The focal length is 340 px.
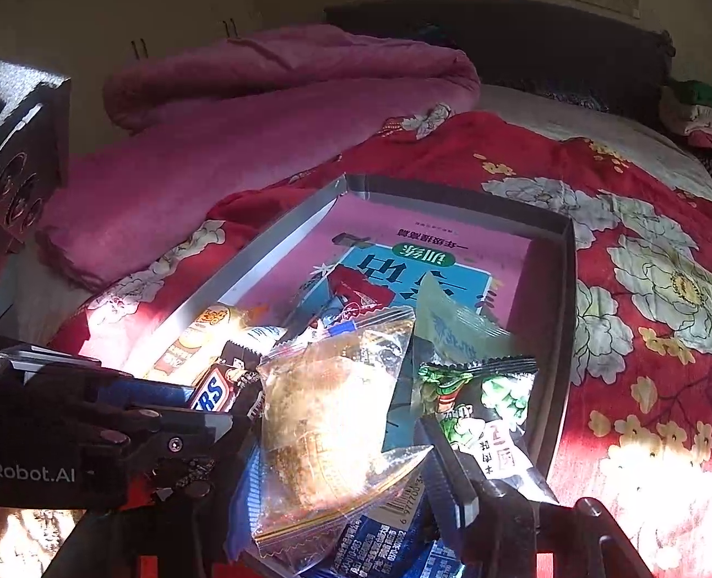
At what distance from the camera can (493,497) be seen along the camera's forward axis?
65mm

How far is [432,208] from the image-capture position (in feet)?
0.987

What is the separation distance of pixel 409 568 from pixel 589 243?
29.7 cm

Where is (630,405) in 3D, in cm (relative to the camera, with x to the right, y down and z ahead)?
(15.8, 5.9, 13.6)

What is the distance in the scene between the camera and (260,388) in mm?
132

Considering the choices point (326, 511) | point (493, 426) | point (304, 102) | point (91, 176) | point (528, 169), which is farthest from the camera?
point (304, 102)

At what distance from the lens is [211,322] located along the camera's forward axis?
18.7 centimetres

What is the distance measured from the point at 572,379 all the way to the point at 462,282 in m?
0.101

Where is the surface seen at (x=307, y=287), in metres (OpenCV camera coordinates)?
(-0.035, -0.001, 0.243)

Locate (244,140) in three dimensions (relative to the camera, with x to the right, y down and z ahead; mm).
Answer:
(-140, -195, 389)

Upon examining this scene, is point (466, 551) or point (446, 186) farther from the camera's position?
point (446, 186)

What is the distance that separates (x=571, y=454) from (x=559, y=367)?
0.046 metres

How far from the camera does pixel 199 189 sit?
1.129 ft

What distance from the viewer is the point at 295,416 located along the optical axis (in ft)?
0.324

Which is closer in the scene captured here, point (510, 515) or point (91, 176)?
point (510, 515)

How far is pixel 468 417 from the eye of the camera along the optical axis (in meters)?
0.107

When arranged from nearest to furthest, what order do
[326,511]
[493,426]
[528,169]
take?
[326,511], [493,426], [528,169]

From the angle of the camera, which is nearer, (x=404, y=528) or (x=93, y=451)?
(x=93, y=451)

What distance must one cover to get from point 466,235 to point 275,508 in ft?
0.819

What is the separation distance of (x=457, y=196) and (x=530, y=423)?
0.209m

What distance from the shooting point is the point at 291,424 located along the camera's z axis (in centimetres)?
9.8

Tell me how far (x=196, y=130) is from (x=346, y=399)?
0.456 m

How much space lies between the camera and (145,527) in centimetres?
5.3
